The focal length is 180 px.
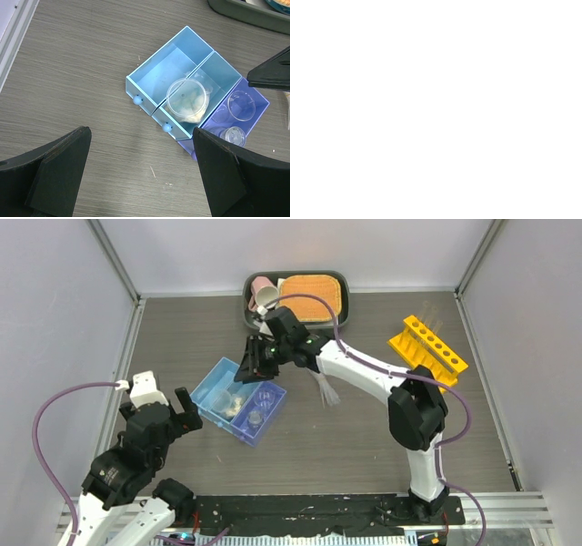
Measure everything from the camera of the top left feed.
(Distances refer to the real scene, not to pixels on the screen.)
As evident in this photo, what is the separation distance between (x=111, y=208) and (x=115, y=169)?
0.222ft

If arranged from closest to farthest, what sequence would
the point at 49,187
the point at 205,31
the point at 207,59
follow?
1. the point at 49,187
2. the point at 207,59
3. the point at 205,31

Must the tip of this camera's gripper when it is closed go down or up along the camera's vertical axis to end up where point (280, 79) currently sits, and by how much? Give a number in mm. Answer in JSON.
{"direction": "up", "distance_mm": 52}

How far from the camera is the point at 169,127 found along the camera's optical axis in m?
0.323

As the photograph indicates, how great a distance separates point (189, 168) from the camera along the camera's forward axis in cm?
35.7

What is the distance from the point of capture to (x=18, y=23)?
387 millimetres

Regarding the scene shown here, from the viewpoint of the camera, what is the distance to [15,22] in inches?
15.54

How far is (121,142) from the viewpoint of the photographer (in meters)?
0.347

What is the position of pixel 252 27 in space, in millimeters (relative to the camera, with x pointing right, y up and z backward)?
(285, 217, -466)

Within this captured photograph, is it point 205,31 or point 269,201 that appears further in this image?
point 205,31

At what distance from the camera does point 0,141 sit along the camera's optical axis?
1.032ft

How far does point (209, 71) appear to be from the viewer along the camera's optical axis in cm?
39.5

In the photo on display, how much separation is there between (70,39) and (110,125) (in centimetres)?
20.6

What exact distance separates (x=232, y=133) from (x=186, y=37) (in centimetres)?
21.2

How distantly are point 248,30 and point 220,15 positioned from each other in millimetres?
84

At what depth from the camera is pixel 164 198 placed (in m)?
0.336

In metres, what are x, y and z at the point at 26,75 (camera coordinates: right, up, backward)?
(-0.234, 0.069, -0.348)

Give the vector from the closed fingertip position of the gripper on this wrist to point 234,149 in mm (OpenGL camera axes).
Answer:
(50, -3, 56)

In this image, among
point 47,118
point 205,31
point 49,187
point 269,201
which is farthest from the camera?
point 205,31

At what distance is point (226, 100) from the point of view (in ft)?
1.091

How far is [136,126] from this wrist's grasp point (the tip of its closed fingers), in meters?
0.211

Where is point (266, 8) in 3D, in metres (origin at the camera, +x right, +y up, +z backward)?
(0.301, 0.252, -0.436)

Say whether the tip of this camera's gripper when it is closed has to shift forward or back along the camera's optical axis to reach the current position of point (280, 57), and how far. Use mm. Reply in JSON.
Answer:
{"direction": "forward", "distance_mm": 47}

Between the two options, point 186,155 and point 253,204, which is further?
point 186,155

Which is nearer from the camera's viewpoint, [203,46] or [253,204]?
[253,204]

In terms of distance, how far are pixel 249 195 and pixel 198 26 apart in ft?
1.471

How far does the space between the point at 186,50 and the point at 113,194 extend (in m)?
0.333
